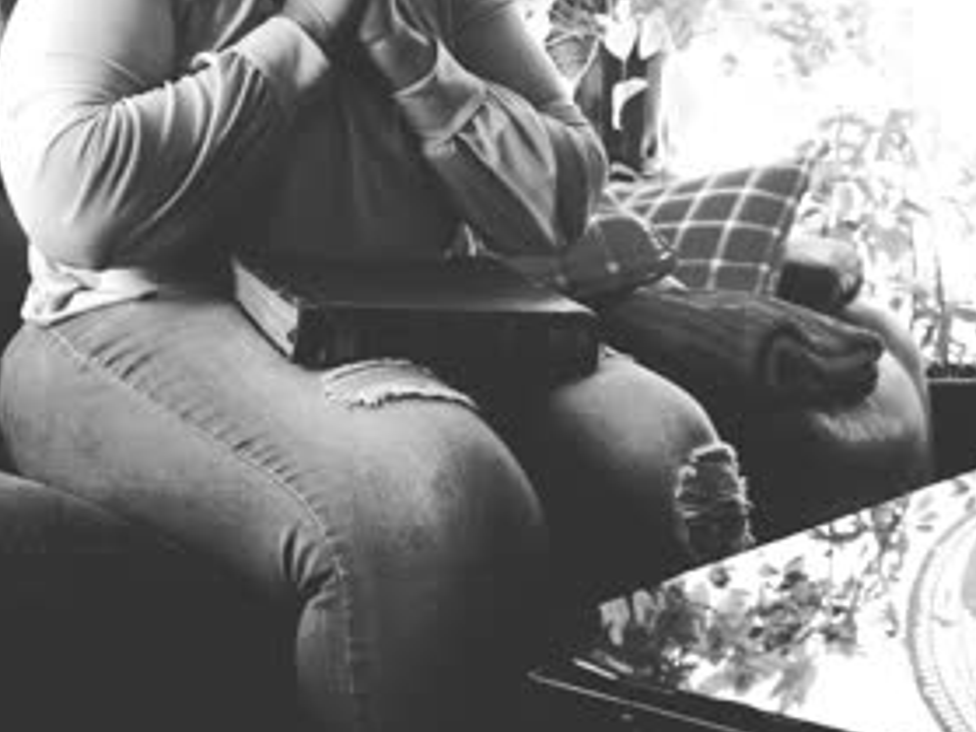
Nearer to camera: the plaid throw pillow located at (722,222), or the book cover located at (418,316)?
book cover
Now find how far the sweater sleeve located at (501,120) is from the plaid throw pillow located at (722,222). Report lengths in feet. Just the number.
2.3
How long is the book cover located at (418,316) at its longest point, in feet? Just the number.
1.0
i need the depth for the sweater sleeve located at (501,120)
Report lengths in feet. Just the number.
7.2
